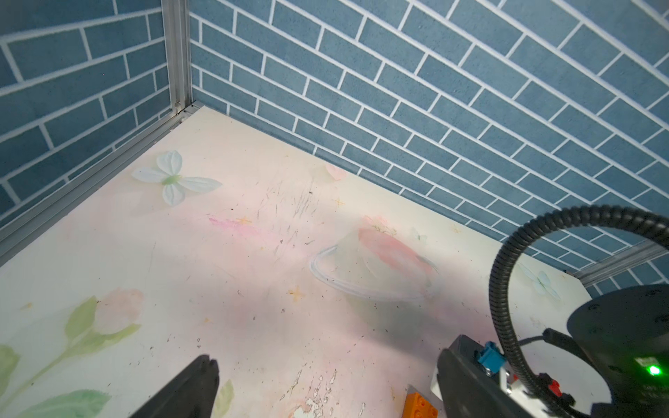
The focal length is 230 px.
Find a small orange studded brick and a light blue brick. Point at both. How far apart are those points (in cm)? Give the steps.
Small orange studded brick: at (414, 404), depth ~ 27.8 cm
Light blue brick: at (338, 48), depth ~ 42.5 cm
Gap in the image plane ~ 50.6 cm
Depth gap = 42.5 - 27.8 = 14.7 cm
Total distance = sqrt(gap in the image plane**2 + depth gap**2) = sqrt(50.6**2 + 14.7**2) = 52.7 cm
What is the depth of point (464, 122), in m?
0.475
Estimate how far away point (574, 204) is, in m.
0.552
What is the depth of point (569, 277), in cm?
67.0
